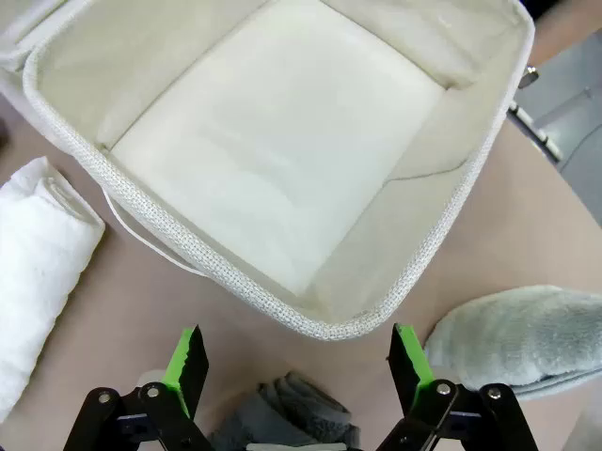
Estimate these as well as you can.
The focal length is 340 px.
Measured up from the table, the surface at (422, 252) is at 13.9 cm.
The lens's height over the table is 25.4 cm.
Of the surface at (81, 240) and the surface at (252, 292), the surface at (81, 240) is lower.
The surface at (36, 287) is 5.8 cm above the table.
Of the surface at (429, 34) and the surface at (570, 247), the surface at (429, 34) is higher.
